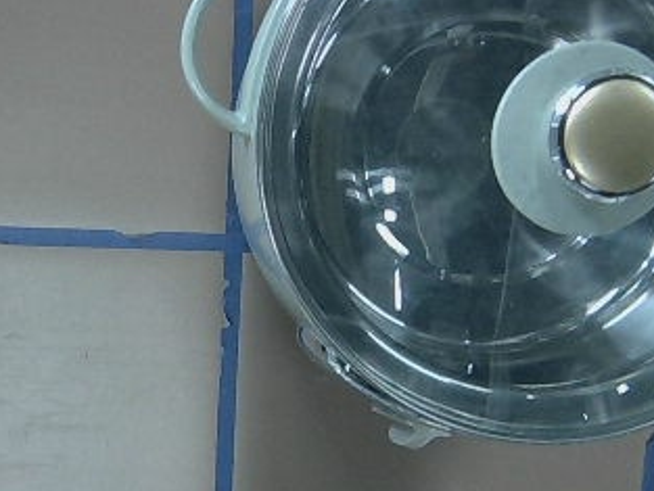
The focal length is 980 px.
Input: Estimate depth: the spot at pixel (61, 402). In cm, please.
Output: 51.6
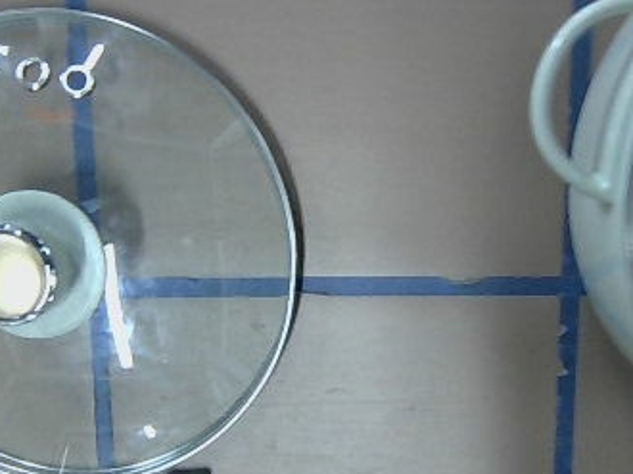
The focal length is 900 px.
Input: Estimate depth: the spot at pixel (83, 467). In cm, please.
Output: 48.1
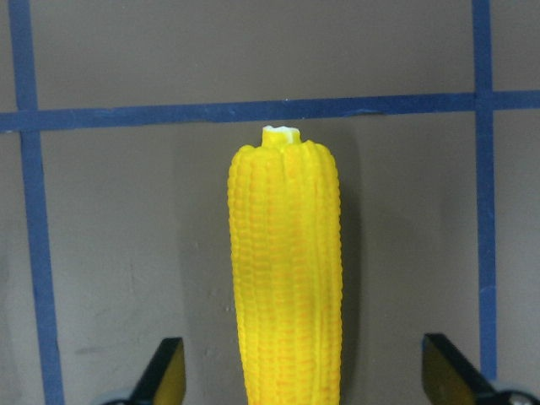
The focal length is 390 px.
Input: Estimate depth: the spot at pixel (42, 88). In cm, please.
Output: 19.1
